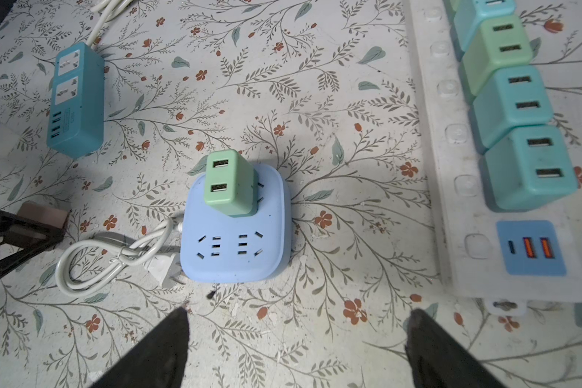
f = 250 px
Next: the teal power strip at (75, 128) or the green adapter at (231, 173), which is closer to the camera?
The green adapter
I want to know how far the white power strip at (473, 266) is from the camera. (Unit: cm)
17.2 cm
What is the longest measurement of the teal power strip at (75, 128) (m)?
0.164 m
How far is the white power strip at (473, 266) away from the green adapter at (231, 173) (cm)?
18.1 cm
